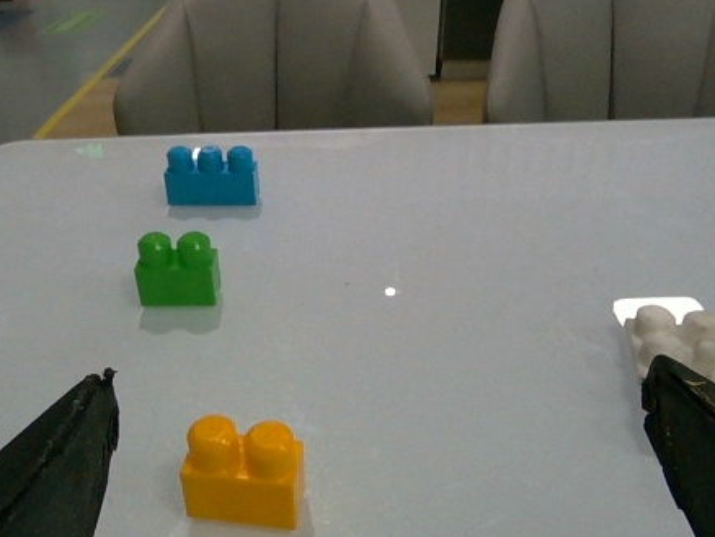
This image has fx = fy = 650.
In the wrist image, what vertical offset does the yellow block at (240,479) have from the end effector's pointing axis in mm? No need to be exact. Just the number. Count down as positive.
Answer: +224
How far to go forward till I'm level with the yellow block at (240,479) in mm? No need to be exact. Just the number.
Answer: 158
Where does the yellow block at (240,479) sit laterally compared with the fingertips in mm? No need to be exact. Just the number. Positive means right.
Answer: -43
